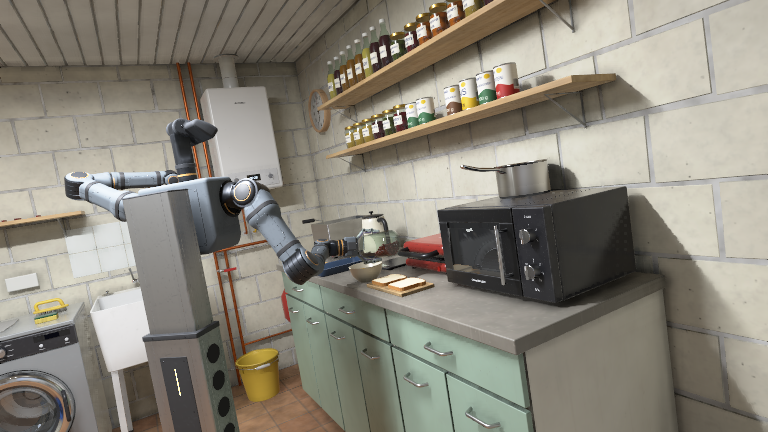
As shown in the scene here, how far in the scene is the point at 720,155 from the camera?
1129mm

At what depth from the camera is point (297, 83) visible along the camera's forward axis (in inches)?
137.37

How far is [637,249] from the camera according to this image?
136.4 cm

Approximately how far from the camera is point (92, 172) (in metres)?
2.83

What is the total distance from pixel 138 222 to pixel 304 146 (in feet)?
7.34

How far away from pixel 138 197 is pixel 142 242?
0.14 meters

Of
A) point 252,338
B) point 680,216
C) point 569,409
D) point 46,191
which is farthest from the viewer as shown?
point 252,338

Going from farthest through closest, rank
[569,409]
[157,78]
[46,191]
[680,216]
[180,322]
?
[157,78]
[46,191]
[180,322]
[680,216]
[569,409]

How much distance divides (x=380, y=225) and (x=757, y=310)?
1556mm

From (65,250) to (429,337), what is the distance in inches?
99.46

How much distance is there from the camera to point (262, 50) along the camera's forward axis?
10.106 ft

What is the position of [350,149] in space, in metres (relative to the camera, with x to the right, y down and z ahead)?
(-0.185, -0.367, 2.478)

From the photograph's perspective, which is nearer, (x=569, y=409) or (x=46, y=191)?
(x=569, y=409)

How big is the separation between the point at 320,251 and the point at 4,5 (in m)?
1.78

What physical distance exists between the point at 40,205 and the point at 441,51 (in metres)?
2.54

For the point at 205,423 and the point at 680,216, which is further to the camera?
the point at 205,423

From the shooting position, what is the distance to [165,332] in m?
1.38

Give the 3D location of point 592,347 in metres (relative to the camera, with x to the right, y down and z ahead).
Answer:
(0.538, 0.340, 1.161)

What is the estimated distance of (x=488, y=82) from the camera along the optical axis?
1.54 metres

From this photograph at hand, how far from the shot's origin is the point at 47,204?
8.932ft

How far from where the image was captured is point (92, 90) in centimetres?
283.8

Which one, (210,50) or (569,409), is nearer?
(569,409)

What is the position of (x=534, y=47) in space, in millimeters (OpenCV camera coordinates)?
(519, -581, 1550)
